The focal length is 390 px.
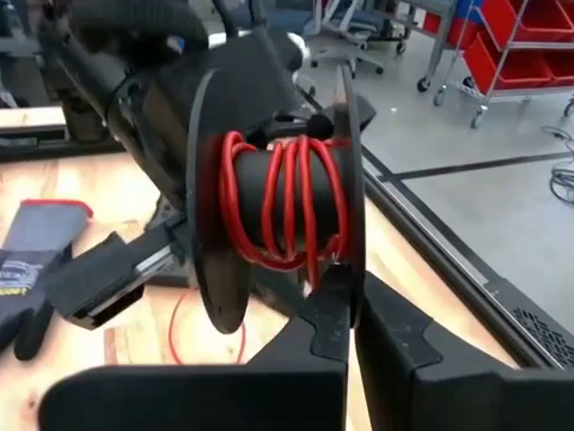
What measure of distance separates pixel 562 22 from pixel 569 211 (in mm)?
1586

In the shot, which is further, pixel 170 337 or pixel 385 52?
pixel 385 52

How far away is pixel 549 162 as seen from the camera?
249.7 centimetres

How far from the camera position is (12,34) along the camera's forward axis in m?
2.152

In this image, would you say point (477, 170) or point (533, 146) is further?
point (533, 146)

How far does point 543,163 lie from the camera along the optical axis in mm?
2473

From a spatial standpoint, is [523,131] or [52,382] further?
[523,131]

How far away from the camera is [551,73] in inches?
112.07

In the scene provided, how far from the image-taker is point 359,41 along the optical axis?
350.9 cm

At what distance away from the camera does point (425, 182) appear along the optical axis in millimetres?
2133

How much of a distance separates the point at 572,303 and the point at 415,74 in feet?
9.084

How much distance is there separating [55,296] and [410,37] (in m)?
5.208

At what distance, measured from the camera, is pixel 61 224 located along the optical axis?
0.442 metres

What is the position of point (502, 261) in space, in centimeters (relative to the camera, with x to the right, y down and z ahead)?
(96.9, 20.7, 166.3)

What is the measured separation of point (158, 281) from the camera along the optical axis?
404 millimetres

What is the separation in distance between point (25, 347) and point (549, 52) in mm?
3688

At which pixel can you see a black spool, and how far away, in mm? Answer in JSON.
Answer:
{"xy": [278, 196], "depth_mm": 115}

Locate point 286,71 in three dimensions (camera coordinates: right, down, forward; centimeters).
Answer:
(0.0, -5.8, 15.6)
